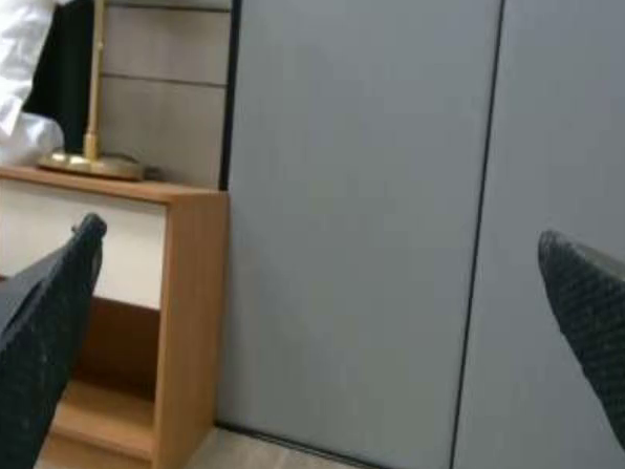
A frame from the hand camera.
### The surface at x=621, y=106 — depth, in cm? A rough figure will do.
99 cm

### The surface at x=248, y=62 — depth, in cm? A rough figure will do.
113 cm

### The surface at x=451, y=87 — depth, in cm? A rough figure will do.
105 cm

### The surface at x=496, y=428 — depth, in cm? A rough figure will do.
106 cm

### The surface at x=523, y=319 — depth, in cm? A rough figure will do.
104 cm

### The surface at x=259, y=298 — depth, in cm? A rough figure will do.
116 cm

